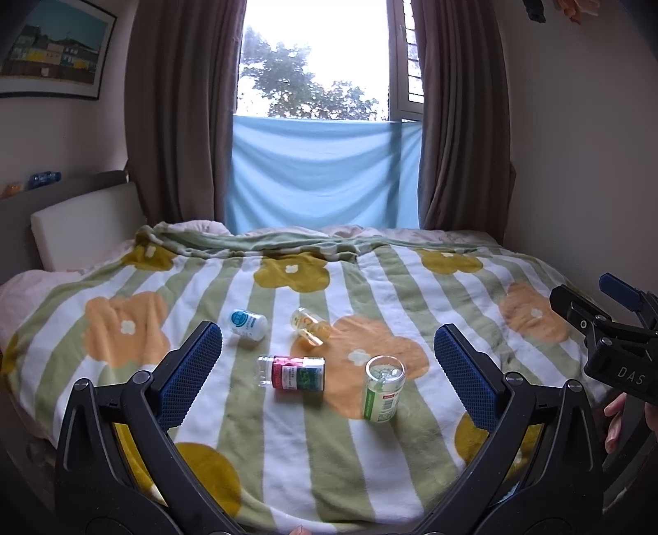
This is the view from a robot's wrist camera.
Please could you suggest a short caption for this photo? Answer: Gripper above small containers on a bed
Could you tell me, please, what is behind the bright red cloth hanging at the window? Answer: The cloth is light blue, not red.
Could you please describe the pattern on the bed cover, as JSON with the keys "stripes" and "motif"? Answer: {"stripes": "green and white", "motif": "large flowers"}
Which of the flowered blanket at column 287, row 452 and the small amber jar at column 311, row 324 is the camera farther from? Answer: The small amber jar.
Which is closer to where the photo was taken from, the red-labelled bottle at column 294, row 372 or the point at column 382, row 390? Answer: The point at column 382, row 390.
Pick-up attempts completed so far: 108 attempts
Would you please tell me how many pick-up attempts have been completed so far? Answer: So far, 108 attempts have been completed.
